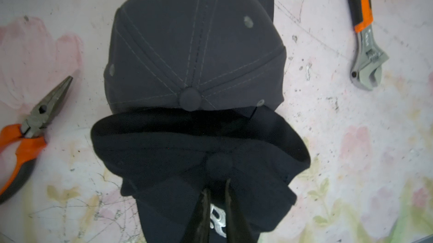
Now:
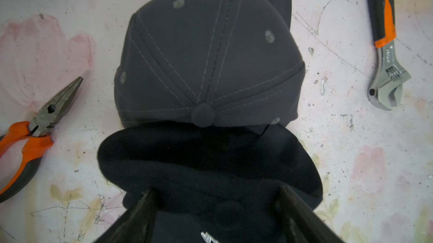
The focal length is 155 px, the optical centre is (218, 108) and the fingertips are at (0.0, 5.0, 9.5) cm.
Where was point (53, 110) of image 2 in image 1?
[45, 111]
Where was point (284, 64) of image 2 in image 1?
[264, 48]
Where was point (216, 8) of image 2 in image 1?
out of view
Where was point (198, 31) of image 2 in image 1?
[180, 20]
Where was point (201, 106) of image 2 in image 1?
[188, 91]
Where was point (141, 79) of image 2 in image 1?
[128, 68]
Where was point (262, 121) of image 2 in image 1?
[248, 104]
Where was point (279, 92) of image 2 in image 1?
[261, 74]
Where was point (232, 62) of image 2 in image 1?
[214, 47]
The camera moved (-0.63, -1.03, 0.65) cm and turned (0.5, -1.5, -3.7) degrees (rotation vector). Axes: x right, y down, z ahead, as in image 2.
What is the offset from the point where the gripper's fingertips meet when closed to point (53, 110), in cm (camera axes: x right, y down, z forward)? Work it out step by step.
Same point in image 1: (45, 111)
Lens distortion: small
Without the rotation = (45, 111) rotated by (-0.5, 1.5, 3.7) degrees = (54, 102)
Disparity in y = 102 - 110 = -8 px, too small to triangulate
Estimated depth ≈ 17.8 cm
Right of the camera = (x - centre x) * depth / focal length = (53 - 218) * 17.8 / 155 = -18.9 cm
Down from the camera = (y - centre y) * depth / focal length = (110 - 108) * 17.8 / 155 = 0.2 cm
From the fingertips = (right, down, depth) - fingertips = (-18.9, 0.2, 17.8) - (0.0, 5.0, 9.5) = (-18.9, -4.8, 8.3) cm
Between the fingers? no
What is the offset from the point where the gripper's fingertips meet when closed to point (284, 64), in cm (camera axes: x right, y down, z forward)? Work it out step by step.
Same point in image 1: (264, 48)
Lens distortion: small
Without the rotation = (264, 48) rotated by (-0.5, 1.5, 3.7) degrees = (272, 52)
Disparity in x = 272 - 284 = -12 px
Pixels from centre = 272 - 218 = 54 px
Depth = (focal length * move right - pixels from centre * move ahead) / disparity = (155 * (-0.63) - 54 * 0.65) / (-12) = (-97.65 - 35.1) / (-12) = -132.75 / (-12) = 11.1 cm
Right of the camera ≈ 4.7 cm
Down from the camera ≈ -2.9 cm
From the fingertips = (right, down, depth) - fingertips = (4.7, -2.9, 11.1) - (0.0, 5.0, 9.5) = (4.7, -7.9, 1.6) cm
Between the fingers? no
